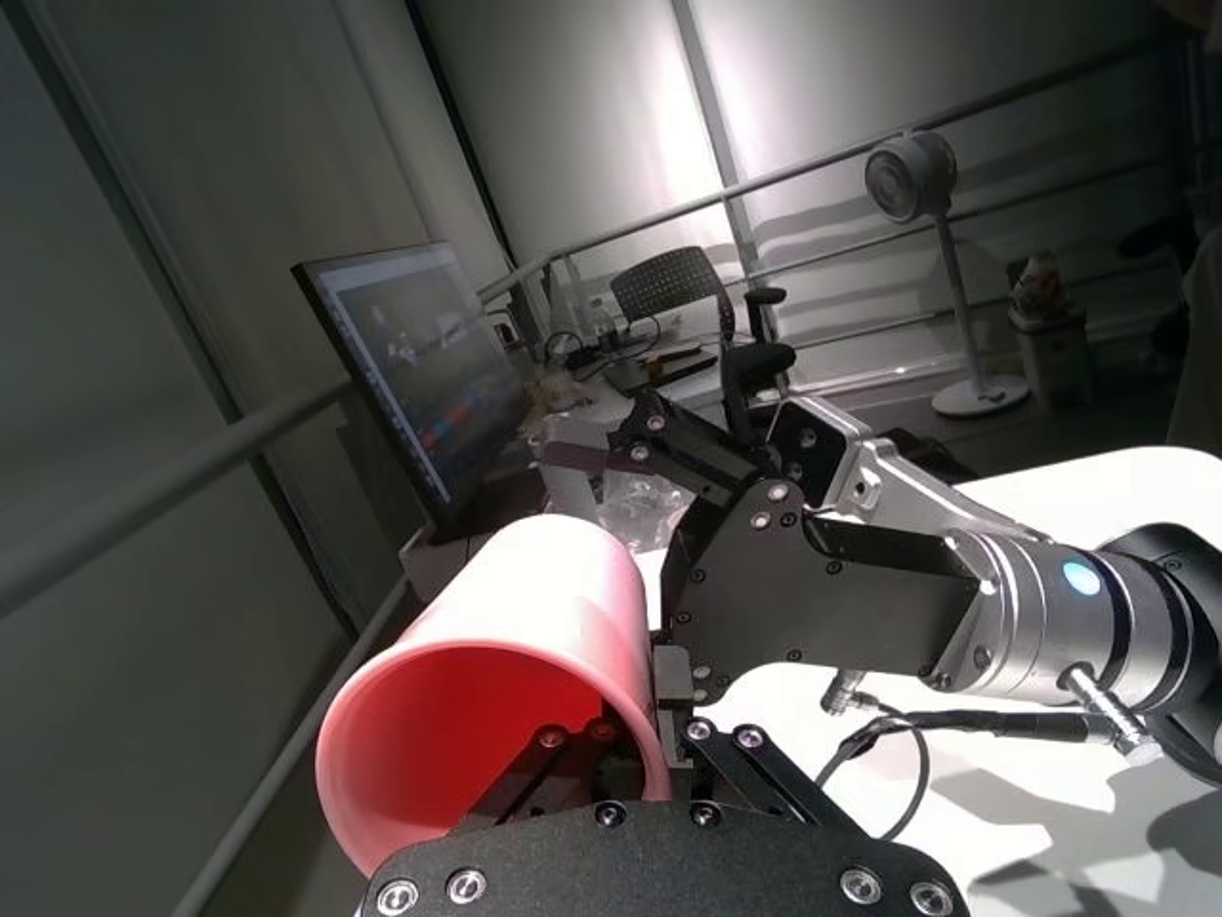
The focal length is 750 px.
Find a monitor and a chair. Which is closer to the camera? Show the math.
Monitor: pixel (409, 373), depth ~ 105.2 cm
Chair: pixel (669, 295), depth ~ 288.3 cm
Compare the depths: 105.2 < 288.3
Closer to the camera: monitor
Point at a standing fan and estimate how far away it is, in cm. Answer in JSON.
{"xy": [913, 184], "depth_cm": 243.3}
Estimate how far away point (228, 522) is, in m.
1.18
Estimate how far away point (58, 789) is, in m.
0.79
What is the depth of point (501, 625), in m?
0.14
